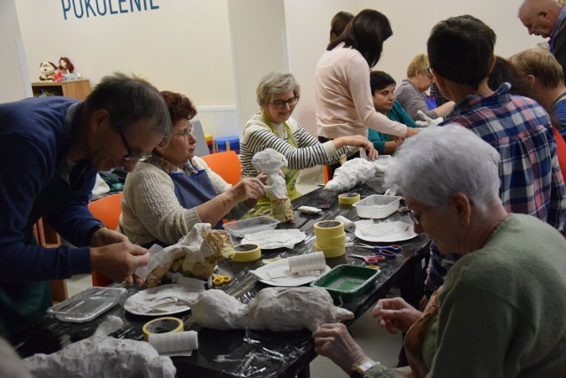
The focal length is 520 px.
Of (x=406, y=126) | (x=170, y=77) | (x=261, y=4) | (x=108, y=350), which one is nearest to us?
(x=108, y=350)

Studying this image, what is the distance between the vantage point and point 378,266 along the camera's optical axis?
1895mm

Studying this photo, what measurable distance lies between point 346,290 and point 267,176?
0.94m

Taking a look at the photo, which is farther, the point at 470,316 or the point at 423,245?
the point at 423,245

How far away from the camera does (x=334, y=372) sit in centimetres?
271

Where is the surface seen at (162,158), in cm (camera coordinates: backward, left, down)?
(-232, 54, -14)

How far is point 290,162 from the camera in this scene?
3041mm

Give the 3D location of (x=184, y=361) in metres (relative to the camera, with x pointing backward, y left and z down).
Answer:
(-1.35, 0.26, 0.45)

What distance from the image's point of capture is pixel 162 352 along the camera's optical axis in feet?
4.54

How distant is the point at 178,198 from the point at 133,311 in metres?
0.83

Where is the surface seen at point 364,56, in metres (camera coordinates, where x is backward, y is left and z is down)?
(-3.83, -0.61, -0.99)

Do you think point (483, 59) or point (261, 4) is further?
point (261, 4)

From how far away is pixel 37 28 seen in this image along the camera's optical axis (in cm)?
861

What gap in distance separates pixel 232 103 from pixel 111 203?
4.88 meters

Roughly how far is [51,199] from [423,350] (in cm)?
131

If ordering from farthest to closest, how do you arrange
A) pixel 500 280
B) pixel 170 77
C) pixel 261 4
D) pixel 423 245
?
pixel 170 77
pixel 261 4
pixel 423 245
pixel 500 280

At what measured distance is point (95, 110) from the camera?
159 cm

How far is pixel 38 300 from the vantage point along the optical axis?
184cm

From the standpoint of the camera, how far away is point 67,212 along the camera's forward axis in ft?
6.40

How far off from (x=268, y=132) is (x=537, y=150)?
1.64 metres

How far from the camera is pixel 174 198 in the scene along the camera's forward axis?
2.19 metres

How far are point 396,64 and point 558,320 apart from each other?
6571mm
